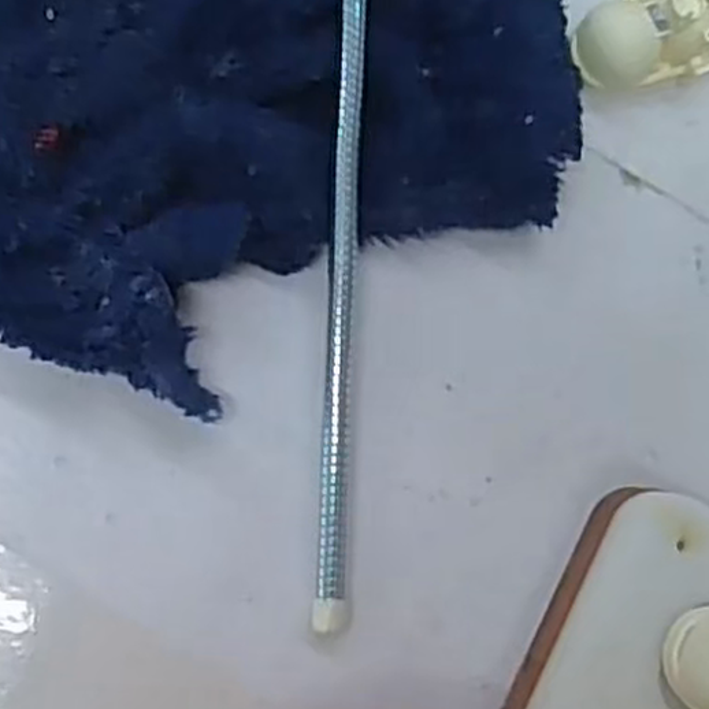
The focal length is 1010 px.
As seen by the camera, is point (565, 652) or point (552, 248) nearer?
point (565, 652)

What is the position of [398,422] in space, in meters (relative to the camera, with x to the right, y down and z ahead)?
(0.009, 0.014, 0.204)

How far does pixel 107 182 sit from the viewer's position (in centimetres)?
18.3

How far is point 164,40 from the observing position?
189 millimetres

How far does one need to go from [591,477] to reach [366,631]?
56mm

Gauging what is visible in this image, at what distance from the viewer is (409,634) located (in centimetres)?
20.1

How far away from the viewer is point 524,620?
0.204 metres

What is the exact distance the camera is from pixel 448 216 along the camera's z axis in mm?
202

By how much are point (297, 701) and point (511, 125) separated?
0.120 m

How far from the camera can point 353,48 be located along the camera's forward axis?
0.653 feet

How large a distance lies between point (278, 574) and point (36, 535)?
0.047m

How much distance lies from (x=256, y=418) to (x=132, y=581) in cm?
3.9

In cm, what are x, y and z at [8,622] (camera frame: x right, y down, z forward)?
(-6.5, 5.0, 18.9)

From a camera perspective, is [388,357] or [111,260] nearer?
[111,260]

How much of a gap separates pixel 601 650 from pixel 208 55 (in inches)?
5.30

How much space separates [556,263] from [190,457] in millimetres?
85

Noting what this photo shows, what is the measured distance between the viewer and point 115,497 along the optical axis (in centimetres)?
19.5

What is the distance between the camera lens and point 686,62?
0.213 meters

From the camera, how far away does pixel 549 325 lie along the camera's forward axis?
210 millimetres

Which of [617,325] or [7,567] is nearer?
[7,567]

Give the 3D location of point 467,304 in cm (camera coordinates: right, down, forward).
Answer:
(2.3, -1.0, 20.9)
